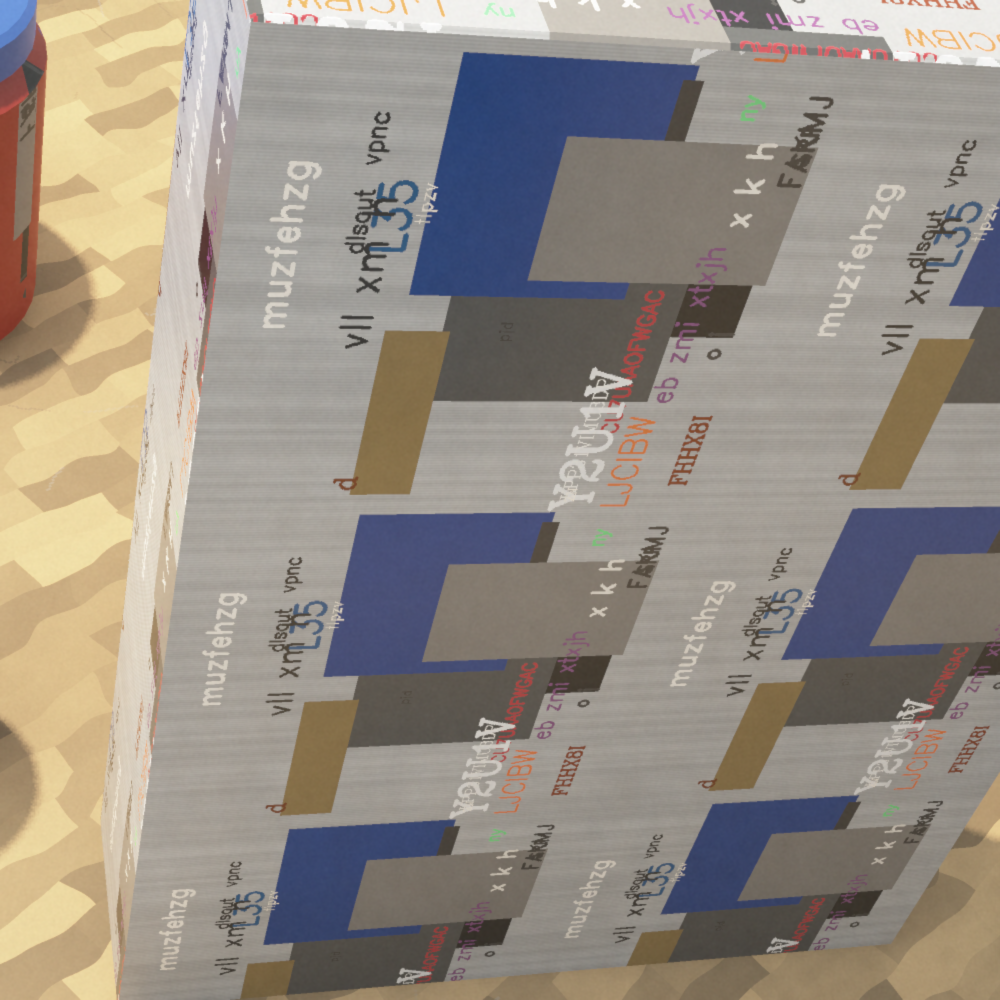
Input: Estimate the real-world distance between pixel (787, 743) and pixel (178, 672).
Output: 14.0 cm
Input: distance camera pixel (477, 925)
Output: 46.2 cm
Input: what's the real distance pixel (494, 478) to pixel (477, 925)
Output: 15.2 cm
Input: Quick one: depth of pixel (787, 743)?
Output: 43.4 cm
